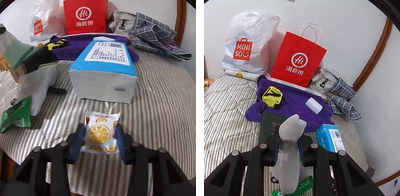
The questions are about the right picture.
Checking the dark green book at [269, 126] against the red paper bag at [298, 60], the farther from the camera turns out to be the red paper bag.
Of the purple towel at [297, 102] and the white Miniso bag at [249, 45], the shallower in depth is the white Miniso bag.
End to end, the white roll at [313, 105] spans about 3.2 inches.
